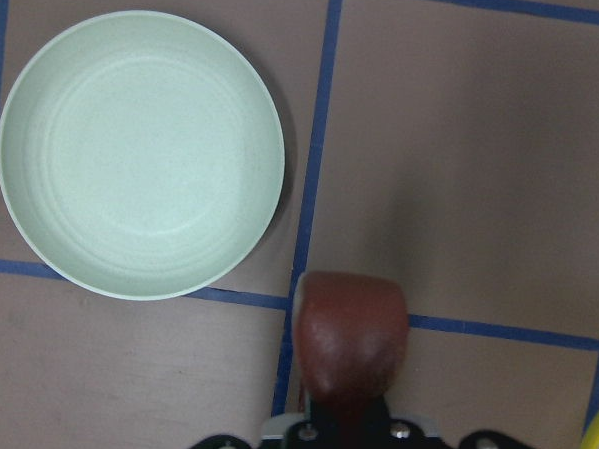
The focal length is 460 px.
Say how far the surface at (383,196) is from the surface at (271,378).
A. 16.4 cm B. 10.0 cm
A. 16.4 cm
How far off is the surface at (471,322) from whoever took this picture?
A. 19.4 cm B. 35.1 cm
B. 35.1 cm
What distance separates the surface at (383,196) from the camera?
A. 34.6 cm B. 65.0 cm
A. 34.6 cm
Can you tell me whether the surface at (286,426) or the surface at (4,274) is closer to the camera?
A. the surface at (286,426) B. the surface at (4,274)
A. the surface at (286,426)
